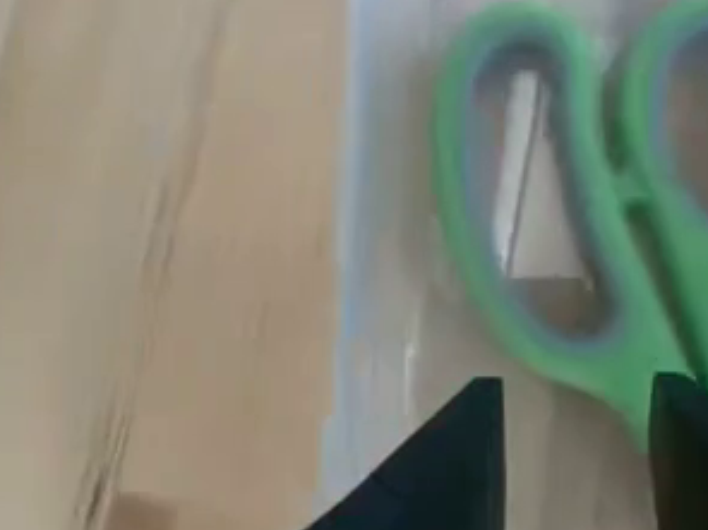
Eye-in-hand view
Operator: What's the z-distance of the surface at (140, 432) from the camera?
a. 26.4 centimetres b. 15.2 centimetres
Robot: b
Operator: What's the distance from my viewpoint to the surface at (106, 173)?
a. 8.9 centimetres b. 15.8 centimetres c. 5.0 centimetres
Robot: b
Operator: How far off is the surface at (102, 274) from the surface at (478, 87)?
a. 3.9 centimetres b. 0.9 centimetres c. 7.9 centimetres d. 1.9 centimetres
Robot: c
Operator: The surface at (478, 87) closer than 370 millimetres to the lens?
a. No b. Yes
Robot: b
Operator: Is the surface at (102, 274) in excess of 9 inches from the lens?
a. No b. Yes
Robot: a
